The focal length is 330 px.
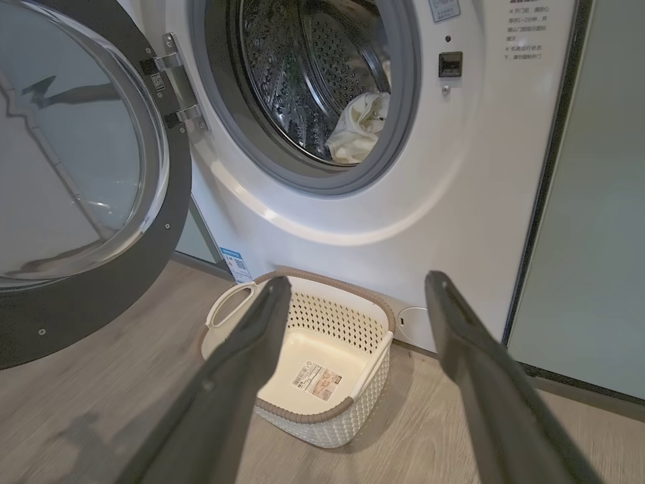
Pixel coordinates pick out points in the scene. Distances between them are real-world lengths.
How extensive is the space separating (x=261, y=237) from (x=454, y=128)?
408 millimetres

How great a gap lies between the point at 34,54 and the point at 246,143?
9.99 inches

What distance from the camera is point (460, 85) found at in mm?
298

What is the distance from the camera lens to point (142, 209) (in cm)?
49.5

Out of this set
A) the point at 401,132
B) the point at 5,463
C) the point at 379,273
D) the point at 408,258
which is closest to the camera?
the point at 401,132

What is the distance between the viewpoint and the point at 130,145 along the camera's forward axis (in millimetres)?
477

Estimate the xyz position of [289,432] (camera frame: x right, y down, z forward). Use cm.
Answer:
(-4.9, 28.4, 49.4)

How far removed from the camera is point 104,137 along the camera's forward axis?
458 millimetres

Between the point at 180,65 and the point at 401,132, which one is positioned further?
the point at 180,65

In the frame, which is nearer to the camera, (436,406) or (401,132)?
(401,132)

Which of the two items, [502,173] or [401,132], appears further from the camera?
[401,132]

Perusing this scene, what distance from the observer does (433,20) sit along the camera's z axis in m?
0.281

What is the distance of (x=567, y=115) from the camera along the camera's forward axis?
0.835ft

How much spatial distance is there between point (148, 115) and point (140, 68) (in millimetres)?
60

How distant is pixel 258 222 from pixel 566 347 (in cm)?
51.1

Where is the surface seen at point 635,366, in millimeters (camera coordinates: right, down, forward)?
(382, 153, 354)

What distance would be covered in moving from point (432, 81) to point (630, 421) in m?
0.564

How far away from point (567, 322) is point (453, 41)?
13.66 inches

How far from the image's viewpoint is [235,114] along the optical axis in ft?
1.659

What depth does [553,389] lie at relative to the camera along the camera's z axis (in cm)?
47.7

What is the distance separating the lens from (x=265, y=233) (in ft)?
2.021

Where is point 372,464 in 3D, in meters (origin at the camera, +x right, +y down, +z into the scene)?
(0.071, 0.320, 0.464)

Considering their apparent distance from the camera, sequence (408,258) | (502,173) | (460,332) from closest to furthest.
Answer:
(460,332) < (502,173) < (408,258)
